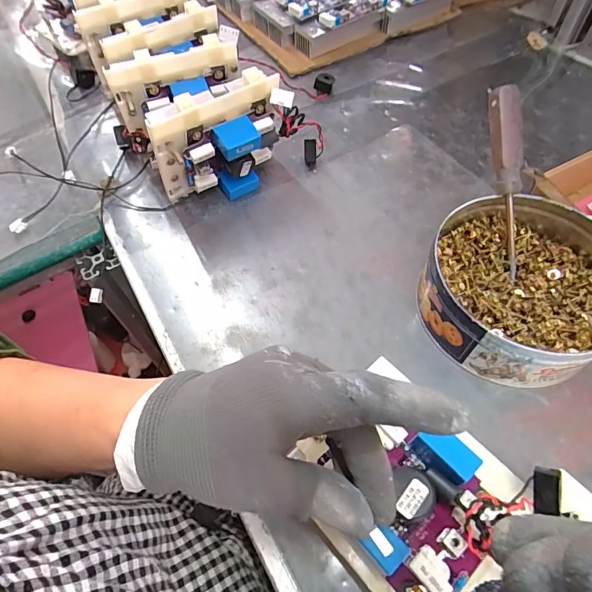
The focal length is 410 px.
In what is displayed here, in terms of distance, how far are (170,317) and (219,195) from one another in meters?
0.157

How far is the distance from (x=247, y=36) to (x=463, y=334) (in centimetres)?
54.6

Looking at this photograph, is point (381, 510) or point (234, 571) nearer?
point (381, 510)

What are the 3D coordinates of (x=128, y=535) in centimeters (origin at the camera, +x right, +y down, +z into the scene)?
(-9.6, 13.7, 23.6)

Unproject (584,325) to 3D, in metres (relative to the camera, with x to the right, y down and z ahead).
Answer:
(0.217, 0.022, 0.311)

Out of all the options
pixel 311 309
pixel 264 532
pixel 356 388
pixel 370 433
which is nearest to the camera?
pixel 356 388

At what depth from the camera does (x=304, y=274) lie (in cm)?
39.0

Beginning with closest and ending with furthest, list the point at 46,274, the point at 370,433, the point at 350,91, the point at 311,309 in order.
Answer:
the point at 370,433 → the point at 311,309 → the point at 46,274 → the point at 350,91

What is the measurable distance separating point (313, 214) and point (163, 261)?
0.159m

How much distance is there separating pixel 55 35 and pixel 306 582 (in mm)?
721

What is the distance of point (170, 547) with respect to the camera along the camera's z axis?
274 millimetres

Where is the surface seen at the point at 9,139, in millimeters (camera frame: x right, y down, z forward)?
(-354, -193, 510)

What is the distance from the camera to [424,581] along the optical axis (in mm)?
219

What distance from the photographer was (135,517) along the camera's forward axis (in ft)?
0.823

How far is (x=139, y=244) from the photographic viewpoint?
415 millimetres

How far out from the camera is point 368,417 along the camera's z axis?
16.6 centimetres

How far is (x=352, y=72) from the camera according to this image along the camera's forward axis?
0.570 metres

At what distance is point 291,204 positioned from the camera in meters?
0.439

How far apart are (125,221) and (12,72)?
36.0 centimetres

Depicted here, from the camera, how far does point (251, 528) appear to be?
28.0 cm

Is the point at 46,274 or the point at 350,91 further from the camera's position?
the point at 350,91

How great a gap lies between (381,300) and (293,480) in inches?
8.19

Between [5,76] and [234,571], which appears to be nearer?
[234,571]
